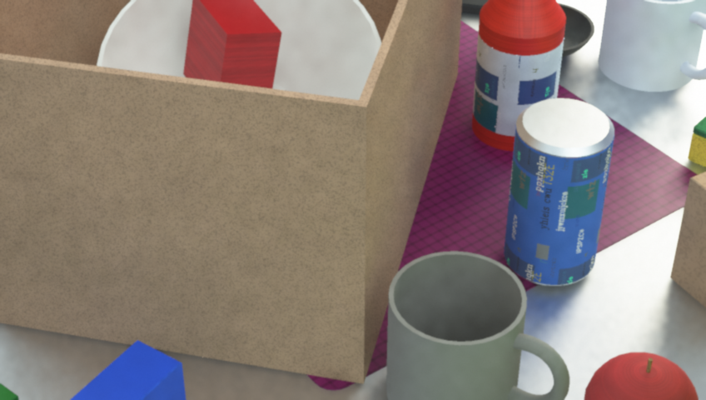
how far between the spot at pixel x=372, y=38 and the can located at x=557, y=191
(1) 0.364 meters
(2) 0.077 meters
(3) 0.167 meters
Answer: 3
Find out if the spot at pixel x=450, y=313 is farther than 2 meters from the camera
(1) Yes
(2) No
Answer: 2
Please verify whether the lens is less than 1.9 meters from the block located at x=231, y=43.
(1) No
(2) Yes
Answer: 2
Need depth of the mug located at x=461, y=314 from the camera.
(1) 0.882 meters
(2) 0.520 meters
Answer: 1
For this image, determine the depth of the can located at x=557, y=191.
(1) 0.496 meters
(2) 0.891 meters
Answer: 2
Distance of the spot at pixel x=502, y=168 from camera < 1.8 meters?
(1) No
(2) Yes
Answer: 2
